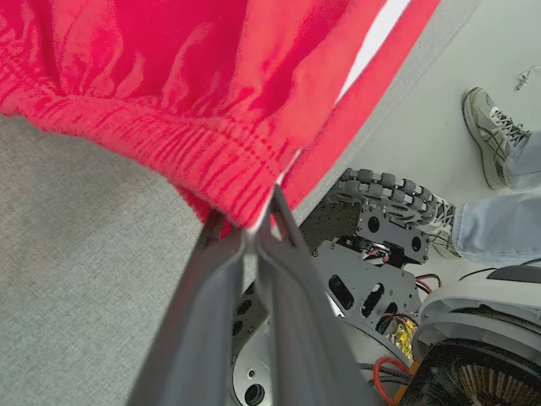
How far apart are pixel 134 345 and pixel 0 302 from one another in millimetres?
77

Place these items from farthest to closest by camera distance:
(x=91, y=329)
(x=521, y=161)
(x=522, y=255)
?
(x=521, y=161), (x=522, y=255), (x=91, y=329)

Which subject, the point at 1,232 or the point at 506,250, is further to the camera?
the point at 506,250

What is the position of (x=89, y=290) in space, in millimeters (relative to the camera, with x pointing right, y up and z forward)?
(-98, -48, 206)

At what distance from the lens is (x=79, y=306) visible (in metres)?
0.204

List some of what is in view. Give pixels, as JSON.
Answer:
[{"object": "gathered elastic waistband", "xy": [85, 109]}]

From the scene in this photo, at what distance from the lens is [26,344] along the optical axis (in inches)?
7.43

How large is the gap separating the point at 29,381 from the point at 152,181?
0.393 ft

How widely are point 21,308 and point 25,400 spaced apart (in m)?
0.047

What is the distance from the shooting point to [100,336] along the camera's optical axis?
21.2 cm

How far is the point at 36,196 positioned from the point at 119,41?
3.47 inches

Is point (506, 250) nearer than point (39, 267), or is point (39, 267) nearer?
point (39, 267)

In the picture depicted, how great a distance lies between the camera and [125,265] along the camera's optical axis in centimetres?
21.8

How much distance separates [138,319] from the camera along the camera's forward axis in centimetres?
22.6

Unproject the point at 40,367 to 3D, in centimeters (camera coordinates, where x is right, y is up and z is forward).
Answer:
(-11.7, -8.4, 19.4)

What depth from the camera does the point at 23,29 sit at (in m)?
0.158

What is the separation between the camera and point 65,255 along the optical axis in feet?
0.645

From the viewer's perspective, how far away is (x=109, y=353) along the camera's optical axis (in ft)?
0.710
